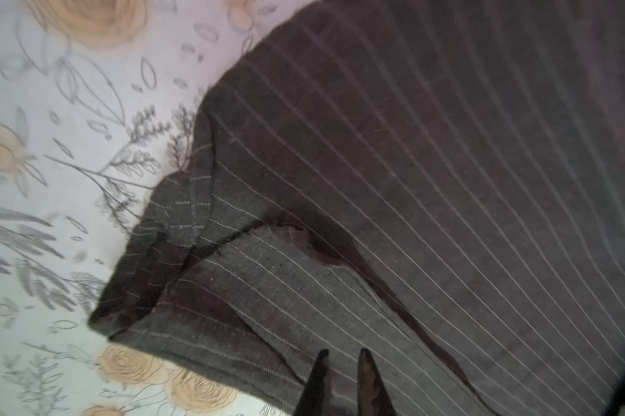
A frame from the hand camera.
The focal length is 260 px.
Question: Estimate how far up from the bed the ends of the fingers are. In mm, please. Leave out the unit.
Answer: 53

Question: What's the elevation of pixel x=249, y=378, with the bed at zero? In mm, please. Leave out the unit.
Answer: 17

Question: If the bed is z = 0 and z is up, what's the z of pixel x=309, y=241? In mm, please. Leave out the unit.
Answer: 0

